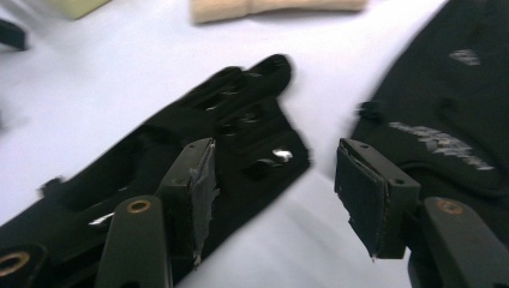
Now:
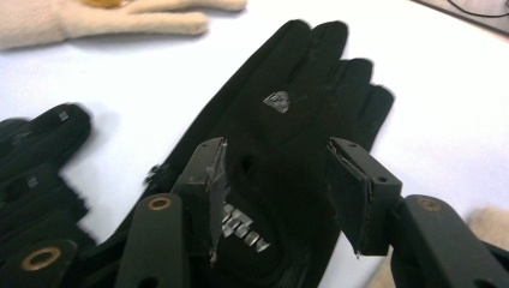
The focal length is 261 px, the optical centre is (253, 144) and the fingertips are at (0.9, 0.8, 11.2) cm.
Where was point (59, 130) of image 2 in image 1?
[277, 72]
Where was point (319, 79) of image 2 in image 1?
[501, 40]
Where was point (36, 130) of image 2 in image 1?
[260, 71]
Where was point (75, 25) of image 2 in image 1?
[262, 1]
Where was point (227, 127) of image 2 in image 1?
[421, 77]
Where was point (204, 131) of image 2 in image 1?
[401, 79]
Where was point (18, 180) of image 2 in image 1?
[256, 106]
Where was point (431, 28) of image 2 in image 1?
out of view
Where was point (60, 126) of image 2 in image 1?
[277, 70]
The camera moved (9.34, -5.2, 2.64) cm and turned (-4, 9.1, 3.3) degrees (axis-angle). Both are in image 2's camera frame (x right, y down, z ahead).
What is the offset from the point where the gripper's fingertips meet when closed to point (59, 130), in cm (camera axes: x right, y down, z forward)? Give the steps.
Same point in image 1: (277, 72)
Lens distortion: small
Corrected for the turn = (277, 72) rotated by (4, -9.1, -3.3) degrees = (231, 52)
Parallax in x = 231 - 59 = 172 px
Pixels from centre = 231 - 253 = -22 px
Depth = (focal length * move right - pixels from centre * move ahead) / parallax = (261 * 9.34 - (-22) * 2.64) / 172 = (2437.74 - (-58.08)) / 172 = 2495.82 / 172 = 14.5 cm
Right of the camera = (x - centre x) * depth / focal length = (59 - 253) * 14.5 / 261 = -10.8 cm
Down from the camera = (y - centre y) * depth / focal length = (130 - 144) * 14.5 / 261 = -0.8 cm
From the fingertips = (right, down, depth) - fingertips = (-10.8, -0.8, 14.5) - (0.9, 0.8, 11.2) = (-11.7, -1.6, 3.3) cm
Would the fingertips close on that exact spot? no
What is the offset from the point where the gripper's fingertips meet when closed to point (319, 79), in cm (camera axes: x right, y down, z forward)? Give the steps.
Same point in image 1: (501, 40)
Lens distortion: small
Corrected for the turn = (501, 40) rotated by (4, -9.1, -3.3) degrees = (432, 21)
Parallax in x = 432 - 319 = 113 px
Pixels from centre = 432 - 253 = 179 px
Depth = (focal length * move right - pixels from centre * move ahead) / parallax = (261 * 9.34 - 179 * 2.64) / 113 = (2437.74 - 472.56) / 113 = 1965.18 / 113 = 17.4 cm
Right of the camera = (x - centre x) * depth / focal length = (319 - 253) * 17.4 / 261 = 4.4 cm
Down from the camera = (y - centre y) * depth / focal length = (79 - 144) * 17.4 / 261 = -4.3 cm
From the fingertips = (right, down, depth) - fingertips = (4.4, -4.3, 17.4) - (0.9, 0.8, 11.2) = (3.5, -5.1, 6.2) cm
Would the fingertips close on that exact spot? no
